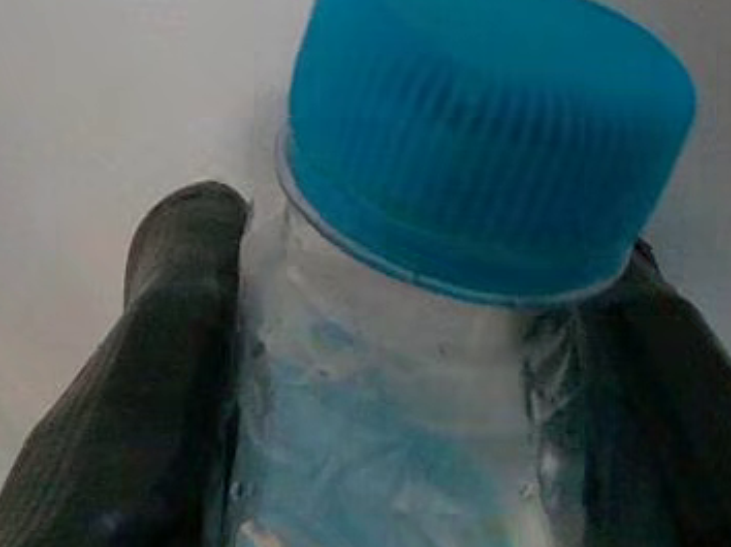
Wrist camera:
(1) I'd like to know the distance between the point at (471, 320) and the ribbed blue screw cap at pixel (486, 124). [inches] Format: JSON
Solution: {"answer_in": 0.7}
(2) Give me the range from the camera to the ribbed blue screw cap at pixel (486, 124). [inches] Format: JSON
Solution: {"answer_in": 2.5}
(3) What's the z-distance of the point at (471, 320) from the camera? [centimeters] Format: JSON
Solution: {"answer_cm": 7.1}
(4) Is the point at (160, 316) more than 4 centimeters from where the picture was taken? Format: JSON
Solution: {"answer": true}
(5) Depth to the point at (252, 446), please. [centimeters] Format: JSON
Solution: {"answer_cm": 7.4}
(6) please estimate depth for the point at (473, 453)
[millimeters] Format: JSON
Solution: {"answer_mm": 74}
